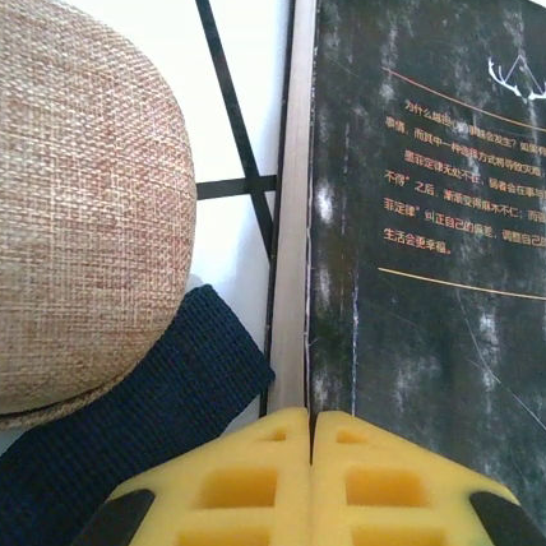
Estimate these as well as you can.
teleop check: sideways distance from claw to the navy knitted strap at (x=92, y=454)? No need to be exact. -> Left 4 centimetres
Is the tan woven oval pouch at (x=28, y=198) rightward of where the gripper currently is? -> No
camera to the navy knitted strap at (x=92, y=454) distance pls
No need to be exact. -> 8 centimetres
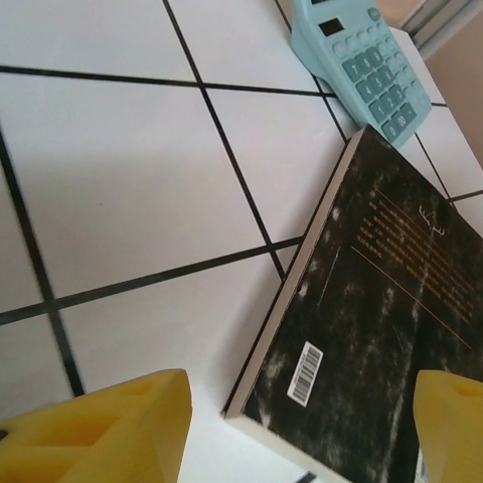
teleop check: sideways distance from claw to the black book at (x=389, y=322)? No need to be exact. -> Right 5 centimetres
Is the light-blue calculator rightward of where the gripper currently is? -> Yes
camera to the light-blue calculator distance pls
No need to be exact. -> 30 centimetres
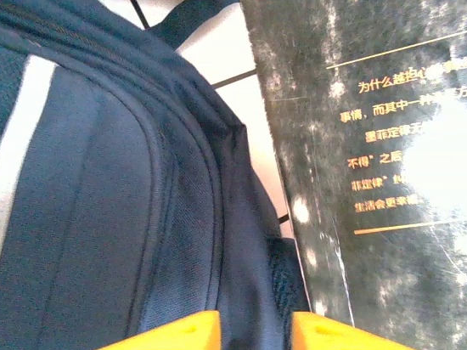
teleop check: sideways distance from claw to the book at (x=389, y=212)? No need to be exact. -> Right 5 centimetres
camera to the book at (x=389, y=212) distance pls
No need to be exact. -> 12 centimetres
